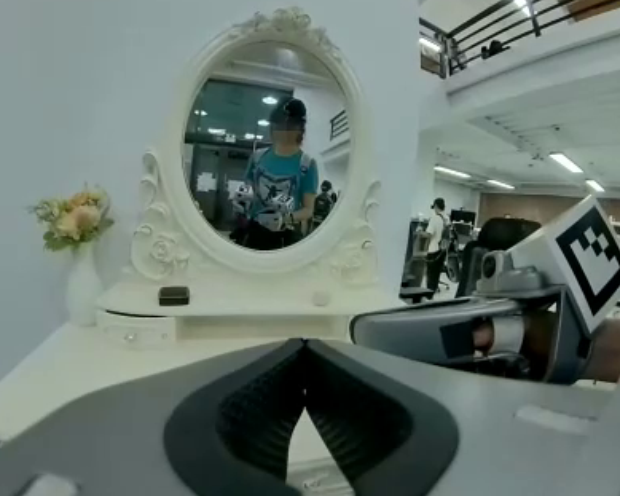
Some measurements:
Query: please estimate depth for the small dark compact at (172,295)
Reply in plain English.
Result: Maybe 470 mm.
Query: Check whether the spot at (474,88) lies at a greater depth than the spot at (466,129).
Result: no
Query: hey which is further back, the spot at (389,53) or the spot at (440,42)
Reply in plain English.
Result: The spot at (440,42) is more distant.
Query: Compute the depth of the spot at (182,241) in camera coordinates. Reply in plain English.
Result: It's roughly 541 mm from the lens.
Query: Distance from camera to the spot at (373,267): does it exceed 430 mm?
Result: yes
